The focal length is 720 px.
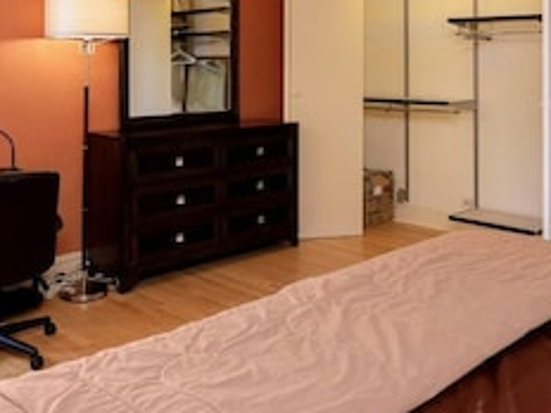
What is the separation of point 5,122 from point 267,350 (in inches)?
110

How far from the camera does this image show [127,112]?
4.38 metres

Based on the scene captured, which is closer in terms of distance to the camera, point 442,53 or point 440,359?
point 440,359

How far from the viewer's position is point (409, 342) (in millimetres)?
1574

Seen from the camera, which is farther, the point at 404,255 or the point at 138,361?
the point at 404,255

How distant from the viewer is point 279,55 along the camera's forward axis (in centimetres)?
535

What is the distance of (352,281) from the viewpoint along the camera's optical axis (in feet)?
6.48

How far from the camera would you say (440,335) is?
1617mm

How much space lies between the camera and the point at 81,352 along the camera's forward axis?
10.6ft

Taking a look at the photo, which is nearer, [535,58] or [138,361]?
[138,361]

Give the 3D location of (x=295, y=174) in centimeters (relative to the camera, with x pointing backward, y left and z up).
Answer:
(-493, -12, 23)

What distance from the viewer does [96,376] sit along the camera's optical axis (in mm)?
1384

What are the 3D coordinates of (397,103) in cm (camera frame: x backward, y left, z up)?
(-586, -97, 85)

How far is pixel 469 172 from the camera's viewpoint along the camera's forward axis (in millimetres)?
5566

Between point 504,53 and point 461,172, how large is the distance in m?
0.94

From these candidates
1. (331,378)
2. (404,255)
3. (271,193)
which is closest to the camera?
(331,378)

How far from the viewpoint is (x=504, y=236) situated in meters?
2.45

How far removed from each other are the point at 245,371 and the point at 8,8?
3005 millimetres

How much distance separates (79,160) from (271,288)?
1351mm

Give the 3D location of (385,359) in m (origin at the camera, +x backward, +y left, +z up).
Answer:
(-1.50, -0.21, -0.30)

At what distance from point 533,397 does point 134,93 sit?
341 cm

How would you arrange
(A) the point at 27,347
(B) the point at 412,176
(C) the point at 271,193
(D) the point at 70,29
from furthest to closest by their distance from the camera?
1. (B) the point at 412,176
2. (C) the point at 271,193
3. (D) the point at 70,29
4. (A) the point at 27,347

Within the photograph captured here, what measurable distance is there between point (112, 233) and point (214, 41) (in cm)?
159
